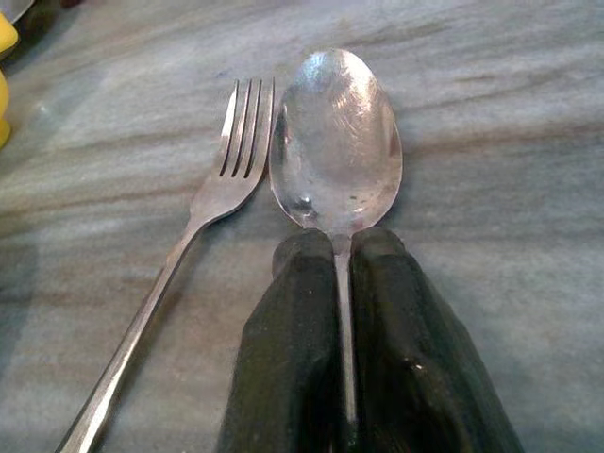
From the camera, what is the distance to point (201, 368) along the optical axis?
99mm

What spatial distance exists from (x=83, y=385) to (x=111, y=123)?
0.136 m

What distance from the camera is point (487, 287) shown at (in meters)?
0.089

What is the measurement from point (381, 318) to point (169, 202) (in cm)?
10.4

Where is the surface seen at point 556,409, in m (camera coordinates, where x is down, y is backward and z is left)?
(0.036, -0.071, -0.049)

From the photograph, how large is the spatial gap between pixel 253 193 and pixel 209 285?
0.116 ft

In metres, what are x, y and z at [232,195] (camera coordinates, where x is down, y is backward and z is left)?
(-0.008, -0.130, 0.023)

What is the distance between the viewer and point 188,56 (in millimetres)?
215

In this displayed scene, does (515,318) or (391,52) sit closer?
(515,318)

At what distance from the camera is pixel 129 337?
11.0 centimetres

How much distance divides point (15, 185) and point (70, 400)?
13.1 centimetres

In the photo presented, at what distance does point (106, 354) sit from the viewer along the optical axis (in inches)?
4.40

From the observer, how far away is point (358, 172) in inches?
4.70

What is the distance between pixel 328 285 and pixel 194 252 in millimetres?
63

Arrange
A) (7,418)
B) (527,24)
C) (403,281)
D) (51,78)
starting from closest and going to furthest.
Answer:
(403,281)
(7,418)
(527,24)
(51,78)

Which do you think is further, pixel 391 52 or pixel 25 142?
pixel 25 142

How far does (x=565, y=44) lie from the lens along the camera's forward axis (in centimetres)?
12.8

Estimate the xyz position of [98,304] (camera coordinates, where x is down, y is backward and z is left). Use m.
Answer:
(0.028, -0.124, 0.067)

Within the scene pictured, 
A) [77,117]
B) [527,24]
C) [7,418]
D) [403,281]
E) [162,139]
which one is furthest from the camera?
[77,117]

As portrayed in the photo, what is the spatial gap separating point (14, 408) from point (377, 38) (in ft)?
0.622

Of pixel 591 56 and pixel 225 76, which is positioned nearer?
pixel 591 56

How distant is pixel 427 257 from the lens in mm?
98

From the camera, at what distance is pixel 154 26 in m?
0.256
